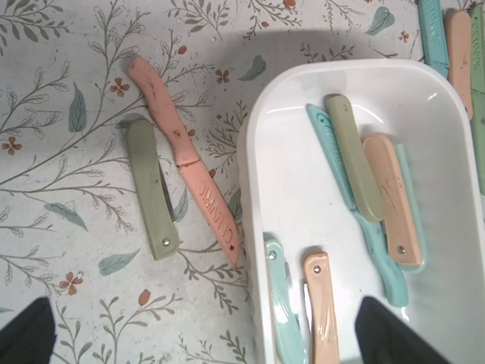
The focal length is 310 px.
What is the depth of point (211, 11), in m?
0.261
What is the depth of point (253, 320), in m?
0.240
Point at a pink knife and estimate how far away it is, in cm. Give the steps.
Position in the image: (144, 74)
Edges: (134, 57), (239, 254)
Span in the image = √((239 − 134)² + (254 − 57)²) = 223 px
True span ≈ 16.6 cm
Distance from the camera = focal length × true span / span in the image = 310 × 16.6 / 223 = 23.1 cm
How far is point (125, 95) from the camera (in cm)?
24.4
